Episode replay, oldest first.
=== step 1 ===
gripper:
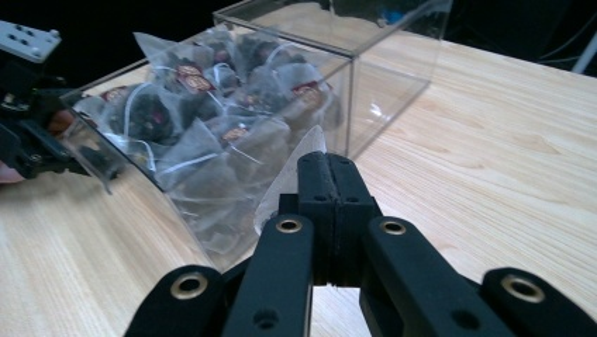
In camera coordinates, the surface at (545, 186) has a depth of 257 mm.
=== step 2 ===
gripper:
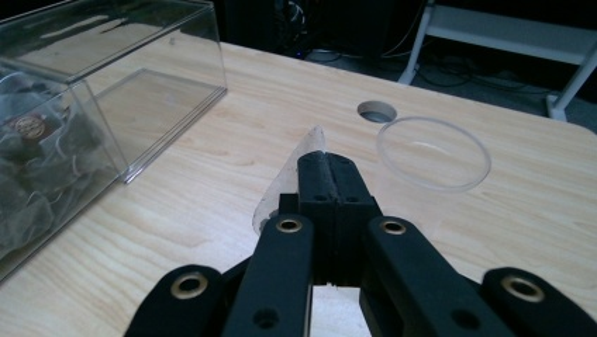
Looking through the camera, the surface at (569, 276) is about 235 mm away.
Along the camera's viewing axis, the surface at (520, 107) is 1557 mm out.
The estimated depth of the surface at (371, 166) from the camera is 317 mm.
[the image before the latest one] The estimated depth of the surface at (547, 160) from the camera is 278 mm.
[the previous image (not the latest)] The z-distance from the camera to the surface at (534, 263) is 211 mm.
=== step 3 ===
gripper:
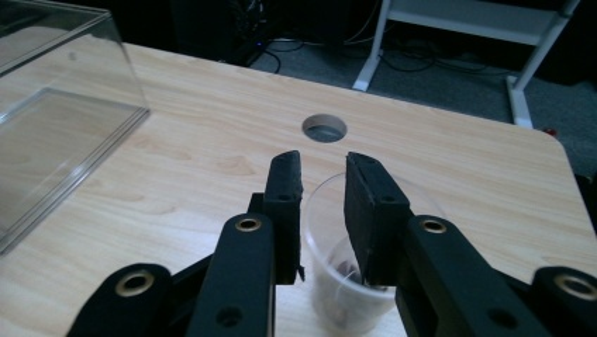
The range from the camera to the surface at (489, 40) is 1666 mm.
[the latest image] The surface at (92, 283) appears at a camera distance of 216 mm.
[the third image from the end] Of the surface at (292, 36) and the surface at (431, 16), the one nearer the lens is the surface at (292, 36).
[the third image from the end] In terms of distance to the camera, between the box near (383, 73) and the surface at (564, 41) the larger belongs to the surface at (564, 41).
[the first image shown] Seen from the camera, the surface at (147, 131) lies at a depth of 213 mm.
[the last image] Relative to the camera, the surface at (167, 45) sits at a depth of 1257 mm.
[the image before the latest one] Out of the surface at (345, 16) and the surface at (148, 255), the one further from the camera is the surface at (345, 16).
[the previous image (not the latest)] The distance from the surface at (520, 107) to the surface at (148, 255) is 1860 mm.
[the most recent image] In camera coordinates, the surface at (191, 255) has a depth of 233 mm.
